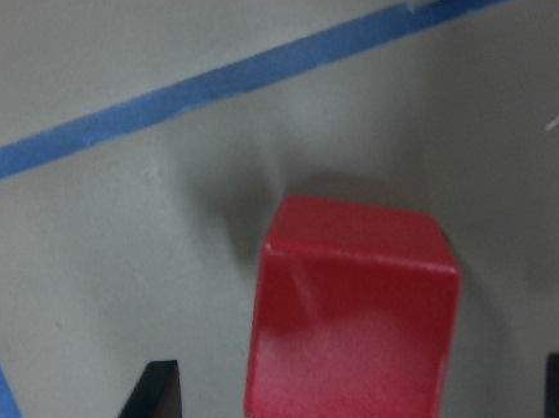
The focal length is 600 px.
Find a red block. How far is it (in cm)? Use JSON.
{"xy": [358, 283], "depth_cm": 14.4}
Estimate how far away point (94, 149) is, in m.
0.194
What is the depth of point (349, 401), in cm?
14.8
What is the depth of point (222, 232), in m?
0.197
